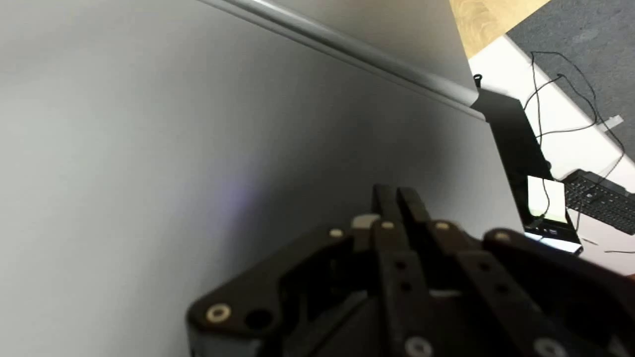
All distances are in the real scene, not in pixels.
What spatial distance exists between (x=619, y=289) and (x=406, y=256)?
5.5 centimetres

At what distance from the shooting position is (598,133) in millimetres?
1060

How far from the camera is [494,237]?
0.395 ft

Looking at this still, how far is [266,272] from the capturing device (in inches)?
3.95

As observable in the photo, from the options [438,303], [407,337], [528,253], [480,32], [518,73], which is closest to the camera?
[407,337]

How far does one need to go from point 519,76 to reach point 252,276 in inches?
38.79

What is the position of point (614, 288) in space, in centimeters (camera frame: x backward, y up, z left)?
(-9.5, -2.8, -7.7)

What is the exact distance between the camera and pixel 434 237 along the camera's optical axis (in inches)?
4.81

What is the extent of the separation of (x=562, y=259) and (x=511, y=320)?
0.151 ft

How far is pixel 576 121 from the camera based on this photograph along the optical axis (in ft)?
3.352

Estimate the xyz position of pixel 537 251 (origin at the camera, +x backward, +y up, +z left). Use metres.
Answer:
(-0.112, -0.022, -0.066)

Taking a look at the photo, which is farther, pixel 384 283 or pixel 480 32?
pixel 480 32

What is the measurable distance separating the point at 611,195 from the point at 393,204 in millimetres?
1502

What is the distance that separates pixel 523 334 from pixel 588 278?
0.043m

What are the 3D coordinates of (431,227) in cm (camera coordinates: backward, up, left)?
(-12.8, -1.7, -3.9)

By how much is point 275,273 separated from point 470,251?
0.057m

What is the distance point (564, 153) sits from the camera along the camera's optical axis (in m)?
1.127

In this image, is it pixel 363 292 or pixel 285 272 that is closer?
pixel 285 272

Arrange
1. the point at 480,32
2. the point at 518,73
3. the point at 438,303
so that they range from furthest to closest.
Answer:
1. the point at 518,73
2. the point at 480,32
3. the point at 438,303

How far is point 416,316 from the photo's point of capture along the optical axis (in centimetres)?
7.6

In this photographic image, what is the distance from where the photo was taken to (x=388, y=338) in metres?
0.071

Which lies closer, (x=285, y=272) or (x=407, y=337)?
(x=407, y=337)

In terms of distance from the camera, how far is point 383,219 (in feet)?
0.435
